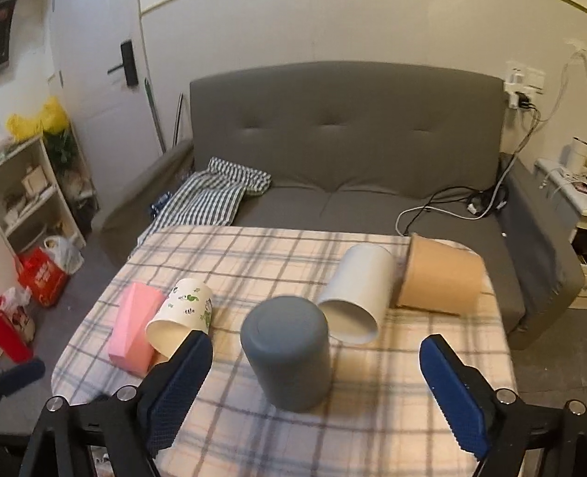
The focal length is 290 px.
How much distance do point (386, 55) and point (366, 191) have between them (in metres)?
0.497

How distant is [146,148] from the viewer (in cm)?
136.9

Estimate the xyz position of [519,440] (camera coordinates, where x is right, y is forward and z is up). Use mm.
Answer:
(55, 40, -50)

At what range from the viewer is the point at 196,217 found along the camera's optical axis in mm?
863

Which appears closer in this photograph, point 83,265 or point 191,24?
point 191,24

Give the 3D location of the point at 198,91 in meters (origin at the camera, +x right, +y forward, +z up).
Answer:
(-0.383, 0.991, 0.583)

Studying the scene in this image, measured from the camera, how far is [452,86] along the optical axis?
0.703 m

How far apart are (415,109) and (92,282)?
5.455 feet

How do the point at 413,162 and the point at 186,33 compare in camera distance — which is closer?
the point at 413,162

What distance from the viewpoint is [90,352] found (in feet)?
1.002

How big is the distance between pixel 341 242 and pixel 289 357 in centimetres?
27.2

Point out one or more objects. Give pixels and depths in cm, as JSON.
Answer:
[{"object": "white cup", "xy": [357, 299], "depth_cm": 25.7}, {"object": "grey cup", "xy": [287, 353], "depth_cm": 18.6}]

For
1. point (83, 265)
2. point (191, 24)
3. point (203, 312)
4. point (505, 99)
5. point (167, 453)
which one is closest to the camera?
point (167, 453)

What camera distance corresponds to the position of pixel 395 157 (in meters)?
0.872

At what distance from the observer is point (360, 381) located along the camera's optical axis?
254 millimetres

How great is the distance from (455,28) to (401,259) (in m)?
0.877

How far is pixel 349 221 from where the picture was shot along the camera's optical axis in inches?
32.62

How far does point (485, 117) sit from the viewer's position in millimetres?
706
